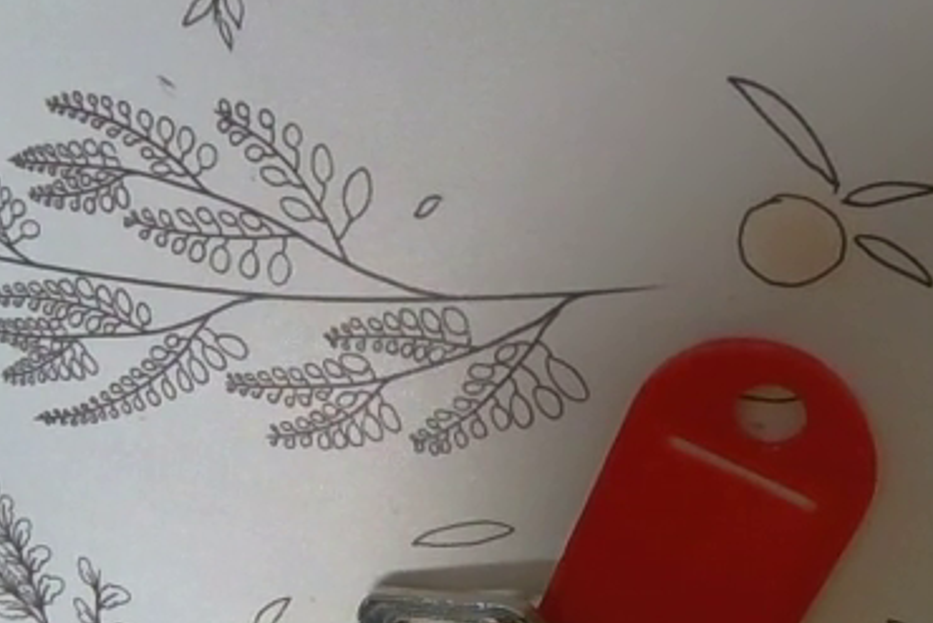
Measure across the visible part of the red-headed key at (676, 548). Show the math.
Real size ≈ 2.2 cm
Edge pixels: (589, 500), (801, 618)
Apparent size = sqrt((801 - 589)^2 + (618 - 500)^2) = 243 px
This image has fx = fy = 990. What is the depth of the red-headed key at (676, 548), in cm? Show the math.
Depth = focal length * real size / apparent size = 990 * 2.2 / 243 = 9.0 cm
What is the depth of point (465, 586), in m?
0.100
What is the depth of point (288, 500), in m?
0.102
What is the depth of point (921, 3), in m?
0.073
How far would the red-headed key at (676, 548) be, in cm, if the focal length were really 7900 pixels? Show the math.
Depth = focal length * real size / apparent size = 7900 * 2.2 / 243 = 71.5 cm
